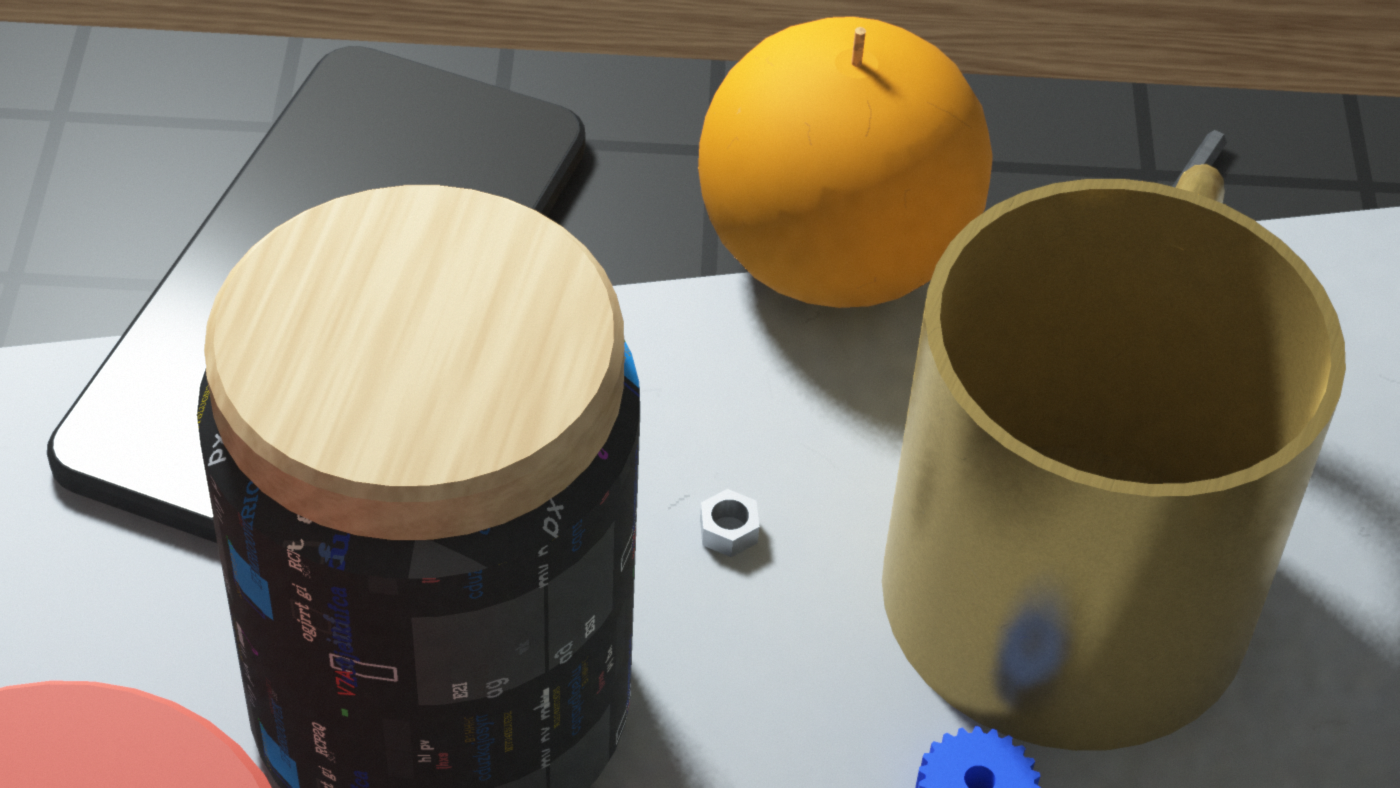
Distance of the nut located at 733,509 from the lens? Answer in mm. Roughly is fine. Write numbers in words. Five hundred eighty-nine millimetres
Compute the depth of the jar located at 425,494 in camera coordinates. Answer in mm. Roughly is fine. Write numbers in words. Four hundred thirty-eight millimetres
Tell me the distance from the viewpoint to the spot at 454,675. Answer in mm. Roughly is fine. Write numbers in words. Four hundred seventy-six millimetres
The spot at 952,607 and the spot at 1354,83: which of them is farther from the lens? The spot at 1354,83
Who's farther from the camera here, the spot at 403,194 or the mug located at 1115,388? The mug located at 1115,388
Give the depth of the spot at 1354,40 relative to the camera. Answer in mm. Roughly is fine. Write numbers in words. One thousand nine hundred seventy-eight millimetres
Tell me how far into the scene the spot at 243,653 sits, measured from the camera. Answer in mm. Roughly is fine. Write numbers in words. Five hundred seven millimetres
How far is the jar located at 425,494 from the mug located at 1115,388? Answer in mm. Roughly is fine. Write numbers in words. Two hundred five millimetres
